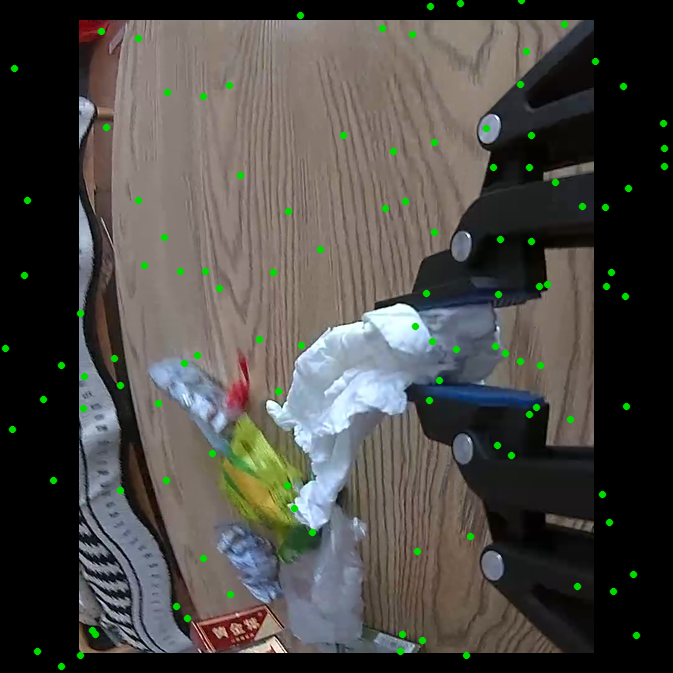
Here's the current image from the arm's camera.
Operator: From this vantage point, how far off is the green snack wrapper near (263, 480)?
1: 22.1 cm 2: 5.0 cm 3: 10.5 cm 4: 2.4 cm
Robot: 1
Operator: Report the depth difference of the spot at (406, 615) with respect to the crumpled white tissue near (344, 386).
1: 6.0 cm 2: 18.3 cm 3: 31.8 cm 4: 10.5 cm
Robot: 4
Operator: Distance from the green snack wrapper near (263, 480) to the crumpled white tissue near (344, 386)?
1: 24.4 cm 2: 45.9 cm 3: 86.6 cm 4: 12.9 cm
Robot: 4
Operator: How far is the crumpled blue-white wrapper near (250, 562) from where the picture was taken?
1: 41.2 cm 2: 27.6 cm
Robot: 2
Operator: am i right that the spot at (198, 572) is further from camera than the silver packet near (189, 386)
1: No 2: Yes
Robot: 2
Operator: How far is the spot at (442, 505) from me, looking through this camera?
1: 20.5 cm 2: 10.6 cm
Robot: 1
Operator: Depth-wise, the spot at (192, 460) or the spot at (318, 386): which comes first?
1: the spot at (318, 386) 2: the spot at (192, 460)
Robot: 1
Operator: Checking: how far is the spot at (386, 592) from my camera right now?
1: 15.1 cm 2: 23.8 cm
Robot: 2
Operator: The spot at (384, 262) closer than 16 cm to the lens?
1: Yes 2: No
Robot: 2
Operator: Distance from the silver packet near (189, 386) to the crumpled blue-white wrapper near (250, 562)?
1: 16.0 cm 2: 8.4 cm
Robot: 1
